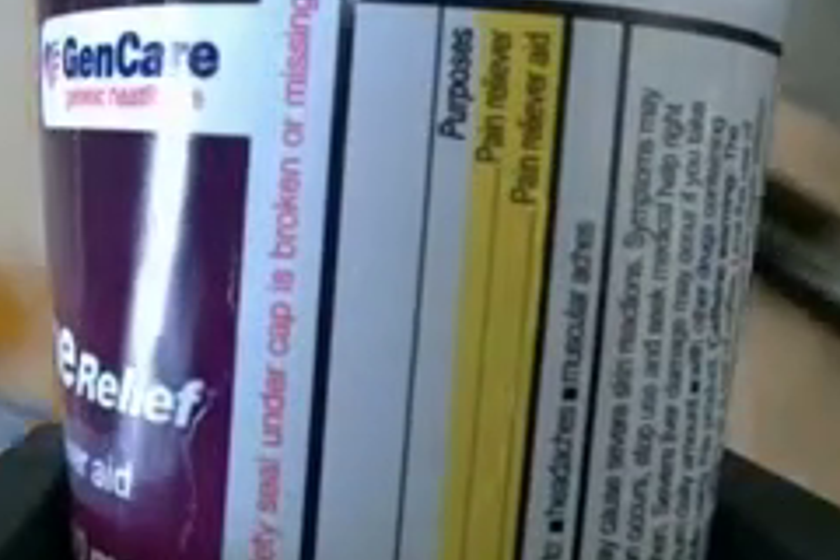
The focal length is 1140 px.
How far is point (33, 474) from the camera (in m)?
0.091
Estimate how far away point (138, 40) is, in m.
0.075
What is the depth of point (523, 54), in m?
0.070
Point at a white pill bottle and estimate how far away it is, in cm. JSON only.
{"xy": [407, 302], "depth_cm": 7.2}
